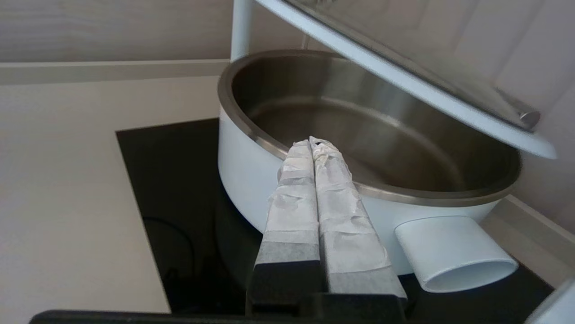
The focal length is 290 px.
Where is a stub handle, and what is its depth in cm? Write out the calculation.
Position in the image: (453, 252)
Endpoints: (449, 217), (465, 290)
Apparent span = sqrt((465 - 449)**2 + (290 - 217)**2) = 75 px
Actual span ~ 5.2 cm
Distance from the camera = focal length * actual span / apparent span = 290 * 5.2 / 75 = 20.1 cm
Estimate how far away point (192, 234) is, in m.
0.272
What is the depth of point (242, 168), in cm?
26.8
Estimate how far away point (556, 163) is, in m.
0.359
